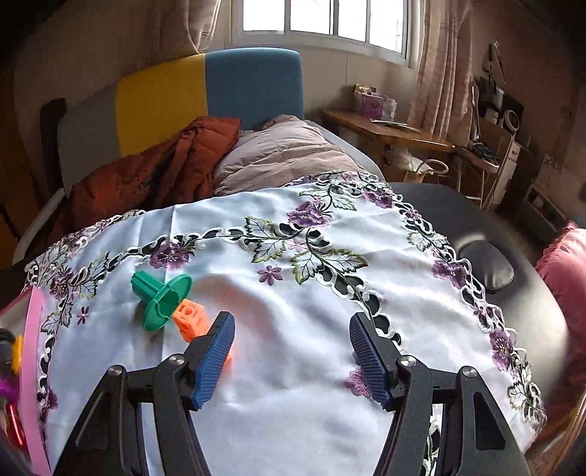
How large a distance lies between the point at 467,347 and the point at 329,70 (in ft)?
4.317

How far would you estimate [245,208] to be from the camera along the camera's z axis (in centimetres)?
35.2

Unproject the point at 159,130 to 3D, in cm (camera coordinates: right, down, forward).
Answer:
(-49.7, -47.2, 63.9)

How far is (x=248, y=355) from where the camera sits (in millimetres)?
190

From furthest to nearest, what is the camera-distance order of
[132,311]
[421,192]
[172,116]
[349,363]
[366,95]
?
[366,95] > [172,116] > [421,192] > [132,311] > [349,363]

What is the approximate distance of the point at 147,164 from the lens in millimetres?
517

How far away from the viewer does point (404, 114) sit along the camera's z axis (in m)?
1.115

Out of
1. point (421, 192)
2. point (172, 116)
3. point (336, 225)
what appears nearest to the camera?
point (336, 225)

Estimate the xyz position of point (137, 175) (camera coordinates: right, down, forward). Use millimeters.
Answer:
(-440, -228, 498)

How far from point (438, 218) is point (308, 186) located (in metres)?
0.258

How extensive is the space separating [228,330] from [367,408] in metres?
0.141

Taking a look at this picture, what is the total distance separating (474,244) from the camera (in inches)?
12.36

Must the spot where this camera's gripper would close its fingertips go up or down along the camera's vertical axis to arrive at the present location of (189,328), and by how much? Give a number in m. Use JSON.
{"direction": "down", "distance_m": 0.020}

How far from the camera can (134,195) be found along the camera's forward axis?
1.559 ft

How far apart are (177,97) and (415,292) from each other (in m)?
0.922

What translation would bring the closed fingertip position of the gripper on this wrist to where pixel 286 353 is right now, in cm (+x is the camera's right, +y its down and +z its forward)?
(-0.6, 5.2, 6.4)

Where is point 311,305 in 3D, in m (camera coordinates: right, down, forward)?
(0.020, 0.052, 0.232)

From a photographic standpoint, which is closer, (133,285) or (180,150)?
(133,285)

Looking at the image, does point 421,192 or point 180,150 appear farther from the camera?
point 180,150

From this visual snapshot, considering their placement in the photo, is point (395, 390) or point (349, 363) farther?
point (349, 363)

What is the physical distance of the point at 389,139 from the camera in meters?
0.691

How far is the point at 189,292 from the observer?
0.234m

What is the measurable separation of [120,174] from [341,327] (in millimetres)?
775

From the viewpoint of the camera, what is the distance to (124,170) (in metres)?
0.551

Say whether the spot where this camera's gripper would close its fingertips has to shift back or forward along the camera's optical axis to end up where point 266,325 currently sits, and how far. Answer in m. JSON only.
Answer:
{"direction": "forward", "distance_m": 0.083}

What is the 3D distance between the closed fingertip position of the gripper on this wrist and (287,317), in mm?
94

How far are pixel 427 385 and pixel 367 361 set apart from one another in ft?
0.108
